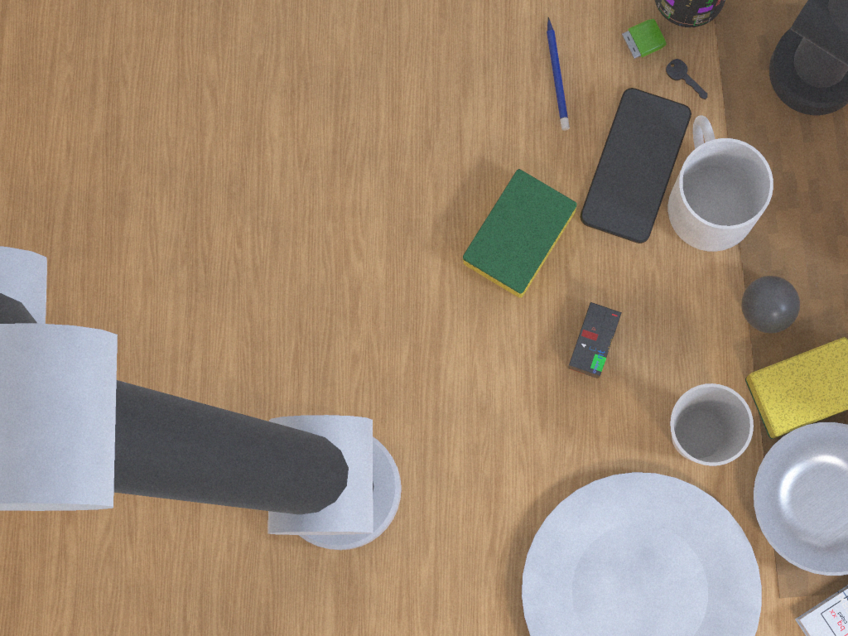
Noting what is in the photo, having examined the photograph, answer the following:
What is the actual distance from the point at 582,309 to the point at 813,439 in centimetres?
26.0

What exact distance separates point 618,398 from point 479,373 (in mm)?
141

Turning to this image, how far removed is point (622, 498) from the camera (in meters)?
1.61

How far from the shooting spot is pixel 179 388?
1665 mm

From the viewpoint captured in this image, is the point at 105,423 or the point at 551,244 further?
the point at 551,244

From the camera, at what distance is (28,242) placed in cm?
169.6

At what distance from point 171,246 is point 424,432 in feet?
1.06

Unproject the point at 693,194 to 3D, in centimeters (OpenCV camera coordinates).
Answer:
(27.3, -12.5, 166.7)

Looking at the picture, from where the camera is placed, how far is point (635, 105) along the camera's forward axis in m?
1.68

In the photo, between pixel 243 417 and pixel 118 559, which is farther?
pixel 118 559

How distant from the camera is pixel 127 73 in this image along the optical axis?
5.645ft

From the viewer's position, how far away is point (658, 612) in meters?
1.60

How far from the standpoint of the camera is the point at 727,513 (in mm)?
1600

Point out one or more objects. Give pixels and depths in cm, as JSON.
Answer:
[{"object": "mug", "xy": [719, 190], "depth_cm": 166.6}, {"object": "box", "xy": [595, 340], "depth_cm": 162.7}]

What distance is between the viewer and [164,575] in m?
1.64

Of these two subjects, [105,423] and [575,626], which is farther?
[575,626]

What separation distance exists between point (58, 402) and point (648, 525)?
0.84 m

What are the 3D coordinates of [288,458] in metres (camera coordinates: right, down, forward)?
(-0.104, 0.108, 1.264)
